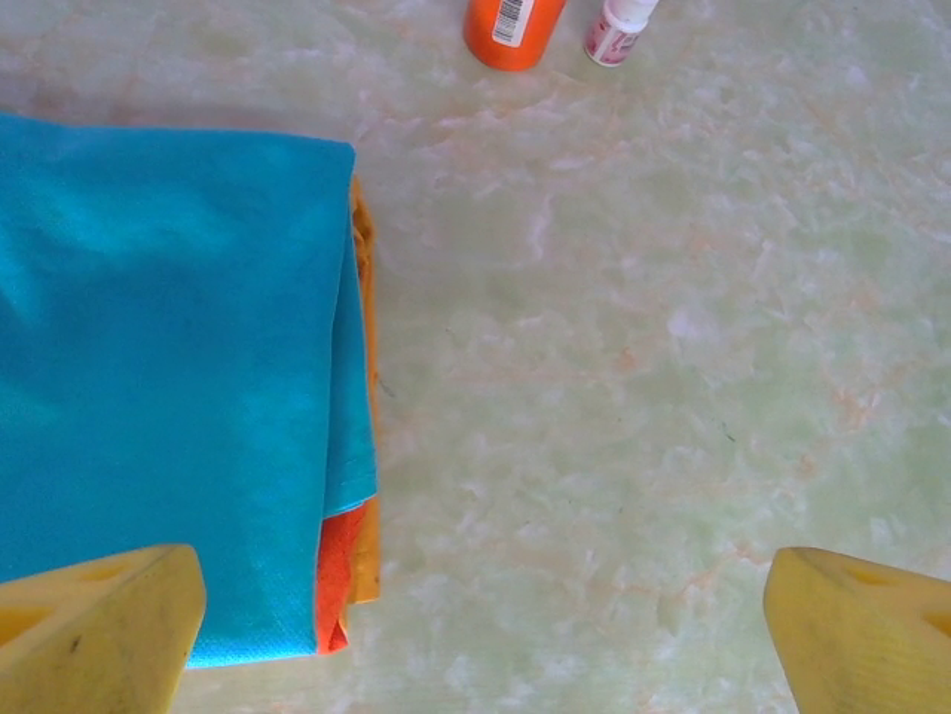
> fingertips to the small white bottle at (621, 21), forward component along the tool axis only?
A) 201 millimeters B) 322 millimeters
B) 322 millimeters
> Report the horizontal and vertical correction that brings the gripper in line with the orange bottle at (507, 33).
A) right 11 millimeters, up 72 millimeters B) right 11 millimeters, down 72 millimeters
A) right 11 millimeters, up 72 millimeters
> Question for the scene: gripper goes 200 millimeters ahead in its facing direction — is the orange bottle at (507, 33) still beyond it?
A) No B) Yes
B) Yes
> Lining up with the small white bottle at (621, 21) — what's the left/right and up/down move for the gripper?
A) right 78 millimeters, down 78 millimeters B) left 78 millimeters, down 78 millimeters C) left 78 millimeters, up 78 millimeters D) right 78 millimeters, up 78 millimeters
D) right 78 millimeters, up 78 millimeters
